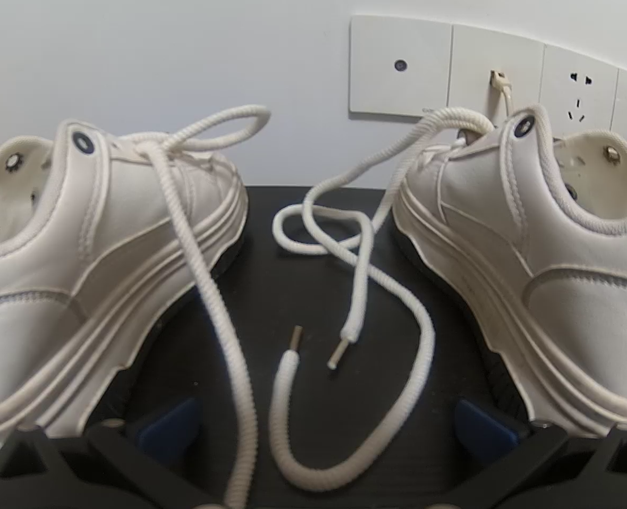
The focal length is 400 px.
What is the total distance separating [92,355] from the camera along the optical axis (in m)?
0.141

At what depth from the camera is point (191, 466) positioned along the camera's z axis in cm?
14.0

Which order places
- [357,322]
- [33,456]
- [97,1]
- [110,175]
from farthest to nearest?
[97,1] > [357,322] > [110,175] > [33,456]

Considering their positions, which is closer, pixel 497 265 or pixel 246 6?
pixel 497 265

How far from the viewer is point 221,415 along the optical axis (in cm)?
16.1

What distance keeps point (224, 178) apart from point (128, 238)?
10.6cm

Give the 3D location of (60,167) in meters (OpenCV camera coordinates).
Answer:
(-0.095, -0.036, 0.125)

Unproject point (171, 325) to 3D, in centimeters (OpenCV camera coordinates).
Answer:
(-8.2, 3.9, 21.4)

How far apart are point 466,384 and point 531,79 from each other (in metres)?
0.305

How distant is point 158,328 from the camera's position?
0.203 meters

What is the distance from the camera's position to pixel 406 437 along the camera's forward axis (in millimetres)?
148

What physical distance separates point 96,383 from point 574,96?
44.3 cm

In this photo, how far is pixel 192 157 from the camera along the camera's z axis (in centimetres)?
22.6

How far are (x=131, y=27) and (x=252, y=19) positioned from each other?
0.431ft

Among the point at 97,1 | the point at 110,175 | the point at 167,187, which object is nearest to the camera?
the point at 110,175

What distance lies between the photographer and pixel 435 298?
0.740ft

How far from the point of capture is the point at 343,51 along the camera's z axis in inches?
13.17

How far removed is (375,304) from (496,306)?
0.235ft

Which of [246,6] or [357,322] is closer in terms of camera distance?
[357,322]

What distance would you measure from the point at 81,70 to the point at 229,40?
179mm

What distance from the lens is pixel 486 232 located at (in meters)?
0.173

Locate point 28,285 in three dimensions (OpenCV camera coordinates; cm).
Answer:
(-9.6, 0.7, 10.8)

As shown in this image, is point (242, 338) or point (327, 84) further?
point (327, 84)
